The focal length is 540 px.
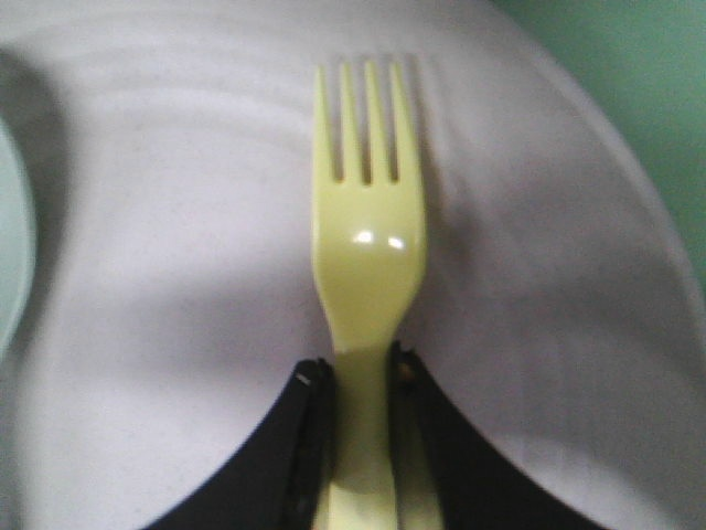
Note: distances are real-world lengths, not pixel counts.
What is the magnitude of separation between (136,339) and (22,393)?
35 mm

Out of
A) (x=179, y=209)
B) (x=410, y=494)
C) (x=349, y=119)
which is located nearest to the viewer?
(x=410, y=494)

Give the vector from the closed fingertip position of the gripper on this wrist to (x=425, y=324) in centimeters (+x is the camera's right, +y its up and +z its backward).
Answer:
(1.5, 1.5, -1.0)

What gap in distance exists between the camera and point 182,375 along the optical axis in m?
0.14

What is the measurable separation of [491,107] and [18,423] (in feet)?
0.46

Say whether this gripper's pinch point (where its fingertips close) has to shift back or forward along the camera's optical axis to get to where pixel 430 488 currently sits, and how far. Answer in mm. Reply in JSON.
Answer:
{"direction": "back", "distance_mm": 47}

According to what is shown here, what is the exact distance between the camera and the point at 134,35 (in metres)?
0.12

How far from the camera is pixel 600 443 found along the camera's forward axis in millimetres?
119

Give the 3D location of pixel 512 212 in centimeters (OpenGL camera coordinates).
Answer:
(3.5, 0.9, -11.8)

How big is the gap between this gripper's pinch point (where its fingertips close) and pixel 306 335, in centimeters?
2.5

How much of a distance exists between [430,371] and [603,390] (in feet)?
0.12

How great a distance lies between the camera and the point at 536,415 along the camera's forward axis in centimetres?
12.6

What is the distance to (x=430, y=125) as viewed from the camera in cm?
11.4

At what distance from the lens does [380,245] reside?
110 millimetres

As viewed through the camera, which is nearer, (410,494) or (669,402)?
(410,494)

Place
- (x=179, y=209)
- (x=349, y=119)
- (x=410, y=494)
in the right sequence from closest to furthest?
(x=410, y=494) → (x=349, y=119) → (x=179, y=209)

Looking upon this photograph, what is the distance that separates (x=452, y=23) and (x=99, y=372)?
0.12 meters

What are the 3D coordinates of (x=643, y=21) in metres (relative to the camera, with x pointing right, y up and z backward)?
(0.063, 0.049, -0.117)

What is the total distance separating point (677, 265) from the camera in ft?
0.39

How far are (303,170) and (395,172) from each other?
0.02 metres

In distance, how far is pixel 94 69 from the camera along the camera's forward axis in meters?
0.13

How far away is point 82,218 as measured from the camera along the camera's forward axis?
0.13 meters

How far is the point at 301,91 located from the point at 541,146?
0.05m

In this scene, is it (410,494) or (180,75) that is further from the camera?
(180,75)

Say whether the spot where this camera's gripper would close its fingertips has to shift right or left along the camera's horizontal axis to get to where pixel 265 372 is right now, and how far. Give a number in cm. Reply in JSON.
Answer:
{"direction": "left", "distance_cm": 2.4}

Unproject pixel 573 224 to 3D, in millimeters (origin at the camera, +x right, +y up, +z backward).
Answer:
(46, 6, -113)

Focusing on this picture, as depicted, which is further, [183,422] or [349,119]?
[183,422]
